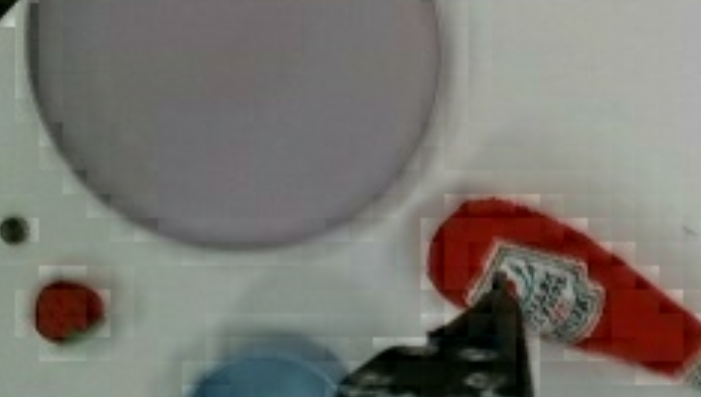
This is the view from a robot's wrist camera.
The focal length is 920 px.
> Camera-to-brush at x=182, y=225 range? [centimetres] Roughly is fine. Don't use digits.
not found
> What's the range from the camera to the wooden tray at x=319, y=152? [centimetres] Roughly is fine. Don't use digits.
can't see any wooden tray
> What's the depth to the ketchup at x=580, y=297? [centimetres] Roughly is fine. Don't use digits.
fifty-three centimetres
